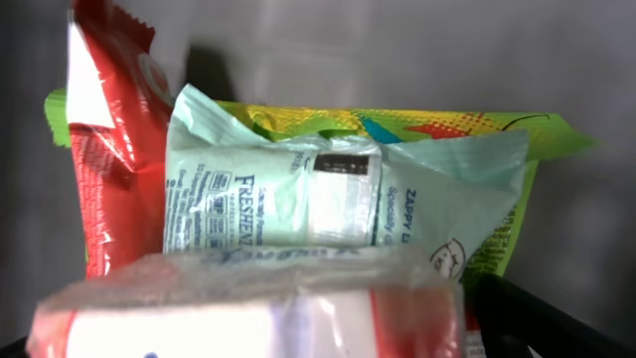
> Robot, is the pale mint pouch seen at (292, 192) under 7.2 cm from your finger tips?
Yep
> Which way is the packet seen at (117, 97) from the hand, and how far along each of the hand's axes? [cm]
Left: 4.9 cm, then up: 5.5 cm, then forward: 1.0 cm
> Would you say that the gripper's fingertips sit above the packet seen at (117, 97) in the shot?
Nope
